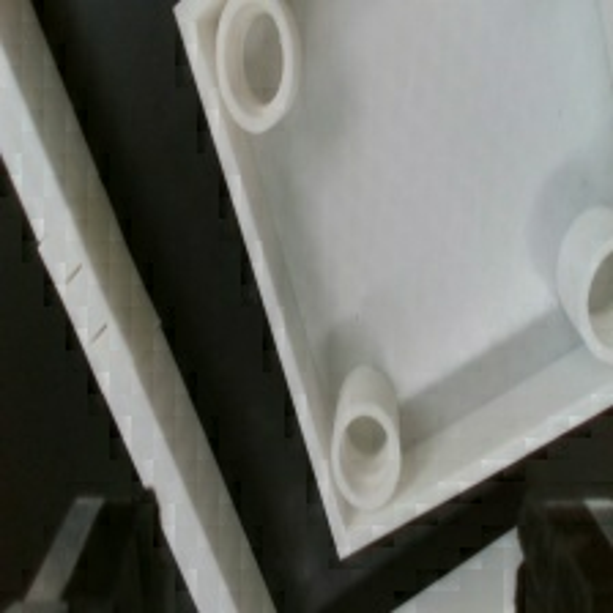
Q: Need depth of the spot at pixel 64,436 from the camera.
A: roughly 258 mm
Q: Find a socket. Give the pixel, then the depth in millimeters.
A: 368,433, 232 mm
